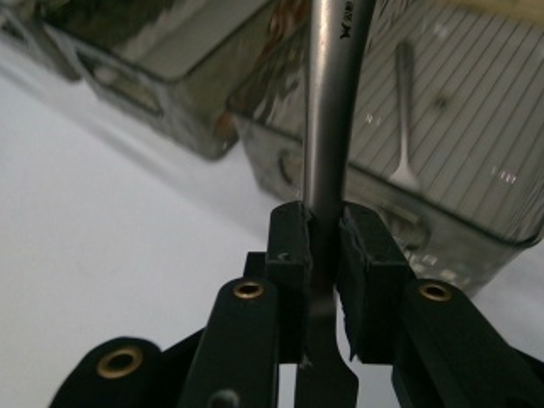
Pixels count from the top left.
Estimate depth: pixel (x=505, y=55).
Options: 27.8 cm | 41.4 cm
27.8 cm
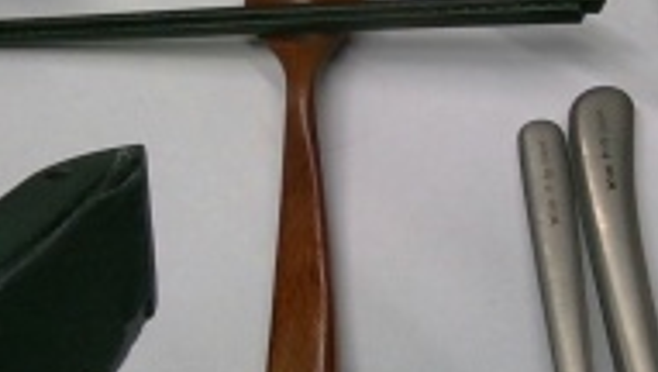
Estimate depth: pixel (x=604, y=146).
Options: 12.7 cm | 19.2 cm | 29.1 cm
19.2 cm
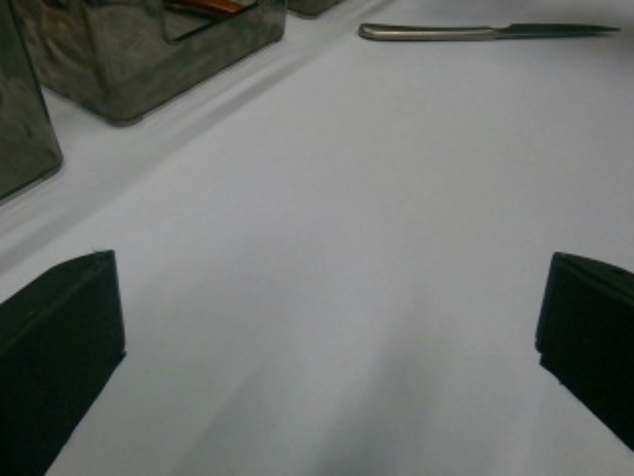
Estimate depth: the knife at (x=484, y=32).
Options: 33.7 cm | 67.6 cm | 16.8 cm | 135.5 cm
33.7 cm
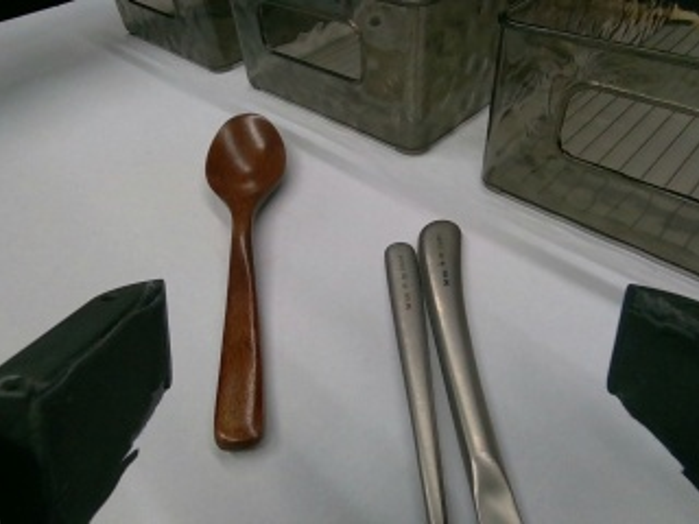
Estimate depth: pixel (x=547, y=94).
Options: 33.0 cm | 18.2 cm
18.2 cm
